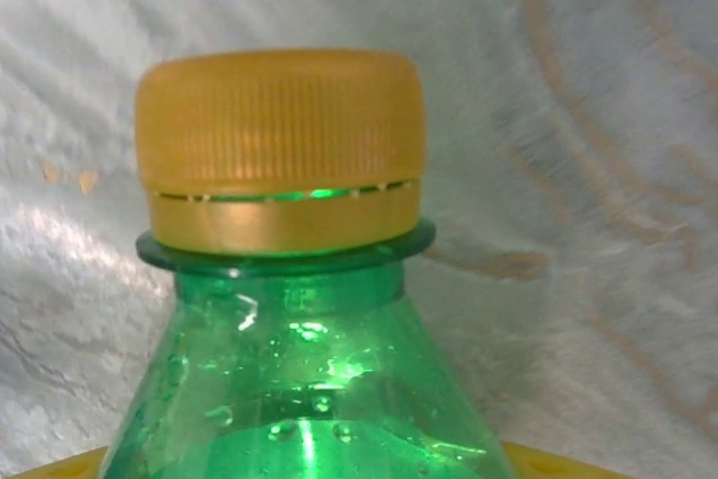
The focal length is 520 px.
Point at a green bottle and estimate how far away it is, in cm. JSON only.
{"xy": [301, 447], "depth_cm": 6.1}
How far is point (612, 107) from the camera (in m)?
0.086
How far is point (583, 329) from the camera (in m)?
0.097
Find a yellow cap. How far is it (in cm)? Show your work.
Position in the image: (281, 151)
Opposite edges: (276, 51), (285, 251)
Size in the image = sqrt((285 - 276)^2 + (251 - 51)^2) = 200 px
Actual size: about 2.4 cm
Distance = focal length * actual size / size in the image = 520 * 2.4 / 200 = 6.2 cm
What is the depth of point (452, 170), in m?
0.092
